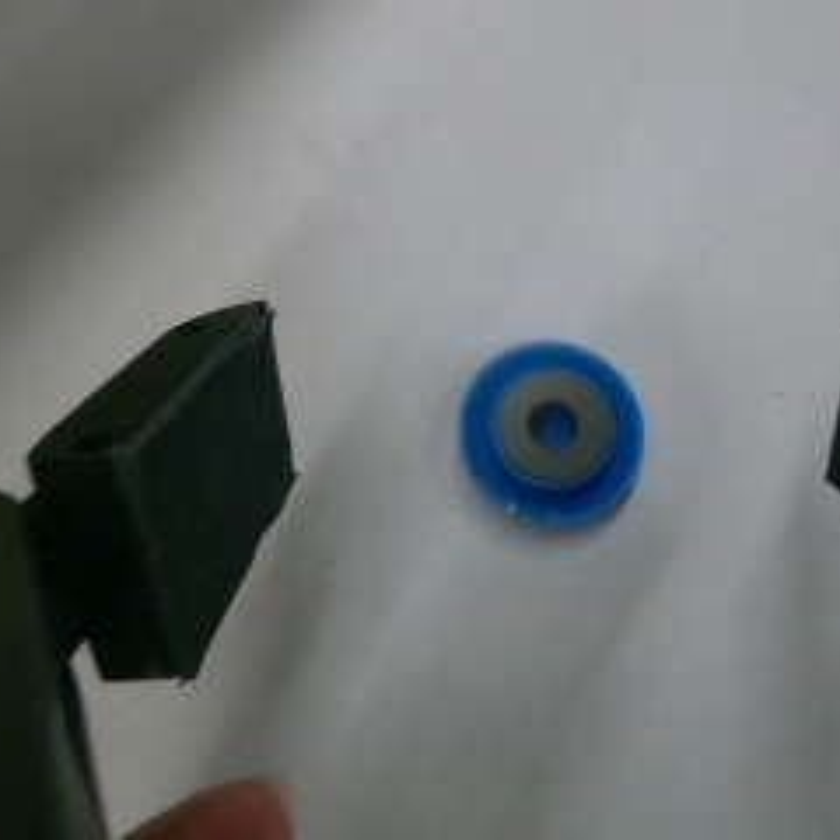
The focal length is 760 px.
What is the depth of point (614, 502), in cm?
12.3
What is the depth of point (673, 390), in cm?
13.0
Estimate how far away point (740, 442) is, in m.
0.128
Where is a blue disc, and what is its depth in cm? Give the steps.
Location: (551, 411)
Edges: (460, 434), (642, 434)
Span in the image = 642 - 460 = 182 px
True span ~ 2.9 cm
Depth = focal length * true span / span in the image = 760 * 2.9 / 182 = 12.1 cm
